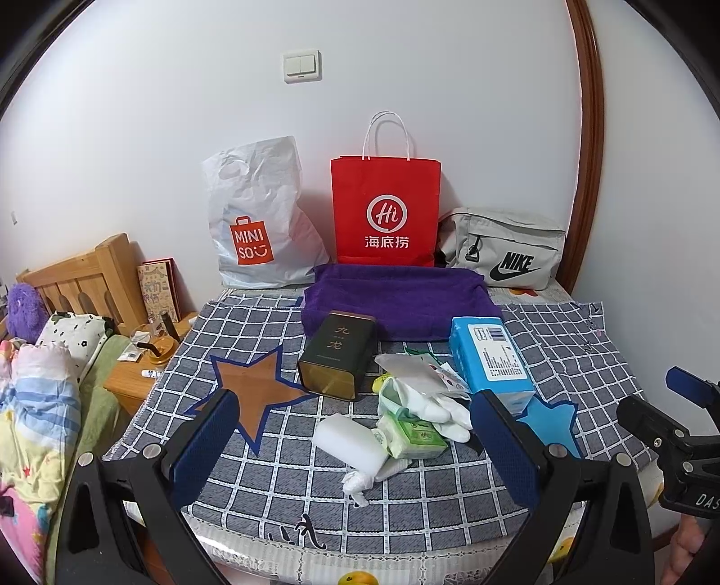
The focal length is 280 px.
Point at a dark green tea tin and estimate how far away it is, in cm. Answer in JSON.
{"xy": [340, 356], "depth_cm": 35.2}
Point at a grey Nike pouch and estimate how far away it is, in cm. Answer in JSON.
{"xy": [506, 248], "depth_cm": 56.2}
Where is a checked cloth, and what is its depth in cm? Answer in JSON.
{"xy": [585, 342], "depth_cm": 43.8}
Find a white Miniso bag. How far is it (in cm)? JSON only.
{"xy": [261, 221], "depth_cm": 48.4}
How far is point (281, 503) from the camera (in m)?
0.243
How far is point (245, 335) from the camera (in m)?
0.483
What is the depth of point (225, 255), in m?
0.551
